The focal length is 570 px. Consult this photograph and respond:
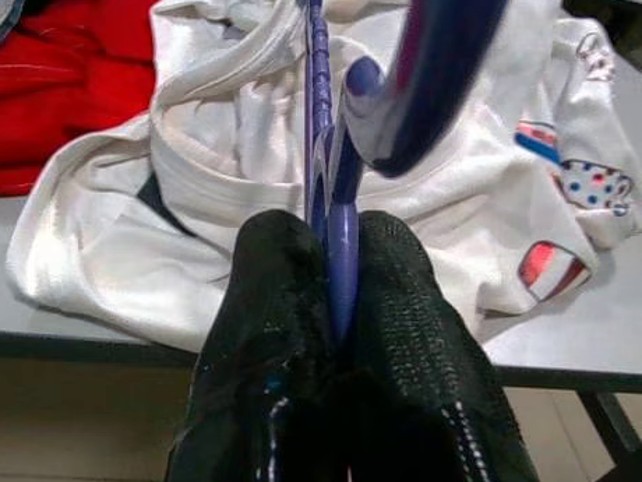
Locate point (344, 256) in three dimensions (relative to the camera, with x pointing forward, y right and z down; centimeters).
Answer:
(7.5, 0.3, 0.2)

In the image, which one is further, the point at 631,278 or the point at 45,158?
the point at 631,278

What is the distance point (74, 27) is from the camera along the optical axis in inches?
10.68

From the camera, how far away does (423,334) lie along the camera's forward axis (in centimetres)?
6.4

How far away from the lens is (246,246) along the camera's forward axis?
0.079 meters

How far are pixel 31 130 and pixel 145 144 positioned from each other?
5.5 centimetres

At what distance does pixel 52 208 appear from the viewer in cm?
21.5

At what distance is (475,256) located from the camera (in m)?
0.273

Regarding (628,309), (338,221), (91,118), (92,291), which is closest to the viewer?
(338,221)

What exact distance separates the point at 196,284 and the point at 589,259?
0.682 feet

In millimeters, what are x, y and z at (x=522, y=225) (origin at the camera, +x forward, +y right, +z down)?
(288, 101, -8)

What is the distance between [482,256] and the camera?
0.275m

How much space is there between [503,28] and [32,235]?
10.06 inches

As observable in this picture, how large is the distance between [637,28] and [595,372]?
3.063ft

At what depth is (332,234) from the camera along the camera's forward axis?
0.253ft

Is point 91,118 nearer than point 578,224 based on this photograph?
Yes

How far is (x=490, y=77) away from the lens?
29.9cm

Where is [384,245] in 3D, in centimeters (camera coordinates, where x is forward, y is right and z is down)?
(7.7, 0.9, 0.0)

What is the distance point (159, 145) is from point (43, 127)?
0.062 meters

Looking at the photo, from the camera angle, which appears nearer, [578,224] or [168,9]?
[168,9]

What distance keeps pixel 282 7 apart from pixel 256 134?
61 millimetres

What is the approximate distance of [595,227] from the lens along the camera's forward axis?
0.318 m

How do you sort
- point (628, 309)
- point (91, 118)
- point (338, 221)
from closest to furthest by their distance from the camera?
point (338, 221) < point (91, 118) < point (628, 309)
